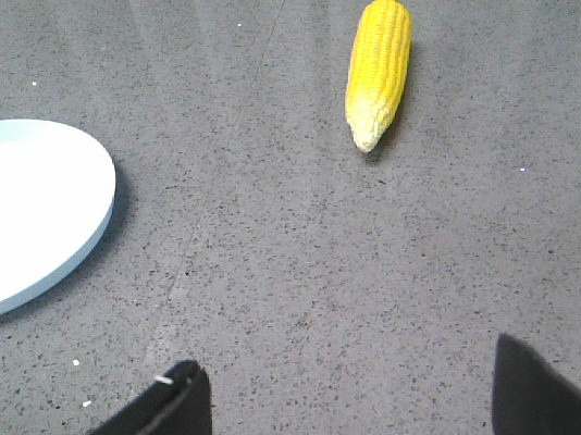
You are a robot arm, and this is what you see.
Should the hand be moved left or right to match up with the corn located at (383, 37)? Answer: Right
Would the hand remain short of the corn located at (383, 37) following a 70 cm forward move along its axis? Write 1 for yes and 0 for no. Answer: 0
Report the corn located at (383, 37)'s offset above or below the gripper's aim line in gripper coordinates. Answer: Up by 7.8 cm
